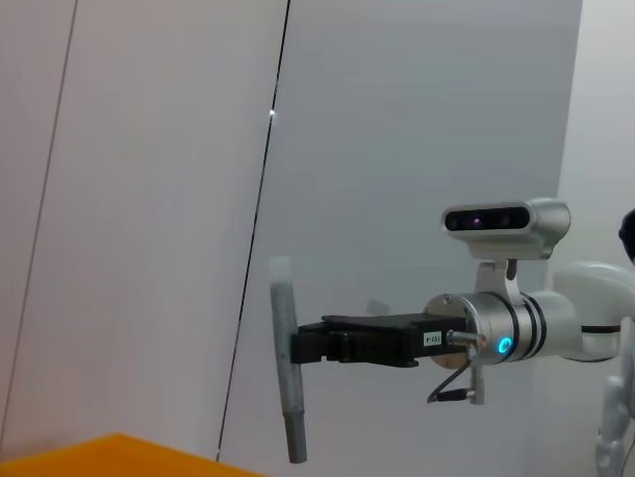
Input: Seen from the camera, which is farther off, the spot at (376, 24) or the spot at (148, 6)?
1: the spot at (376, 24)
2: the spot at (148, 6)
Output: 1: the spot at (376, 24)
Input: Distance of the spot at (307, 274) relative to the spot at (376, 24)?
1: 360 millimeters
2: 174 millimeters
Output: 1: 360 millimeters
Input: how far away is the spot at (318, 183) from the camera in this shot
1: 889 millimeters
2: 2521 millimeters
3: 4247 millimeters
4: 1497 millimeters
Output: 1: 889 millimeters
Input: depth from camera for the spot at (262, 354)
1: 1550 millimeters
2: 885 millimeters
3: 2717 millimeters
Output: 2: 885 millimeters
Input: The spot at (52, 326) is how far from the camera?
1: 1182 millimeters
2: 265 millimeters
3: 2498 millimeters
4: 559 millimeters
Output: 4: 559 millimeters
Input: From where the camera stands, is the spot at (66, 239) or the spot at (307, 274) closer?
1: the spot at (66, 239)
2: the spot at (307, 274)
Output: 1: the spot at (66, 239)
